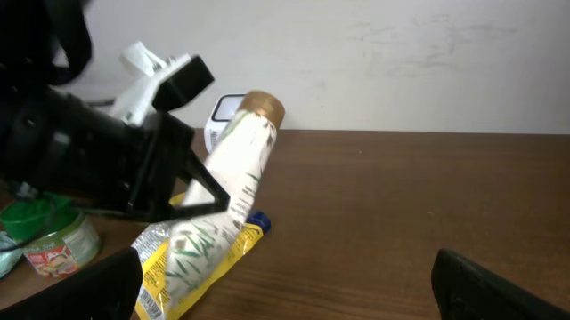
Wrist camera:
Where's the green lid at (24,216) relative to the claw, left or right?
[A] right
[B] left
[B] left
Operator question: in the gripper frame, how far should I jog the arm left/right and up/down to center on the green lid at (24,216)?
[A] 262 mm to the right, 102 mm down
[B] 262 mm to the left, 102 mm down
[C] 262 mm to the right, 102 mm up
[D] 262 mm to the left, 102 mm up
[B] 262 mm to the left, 102 mm down
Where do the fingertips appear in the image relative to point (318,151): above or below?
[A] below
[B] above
[A] below
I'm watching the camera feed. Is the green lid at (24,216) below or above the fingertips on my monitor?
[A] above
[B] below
[A] above
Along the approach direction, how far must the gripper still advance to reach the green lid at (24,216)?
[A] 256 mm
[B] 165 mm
[B] 165 mm
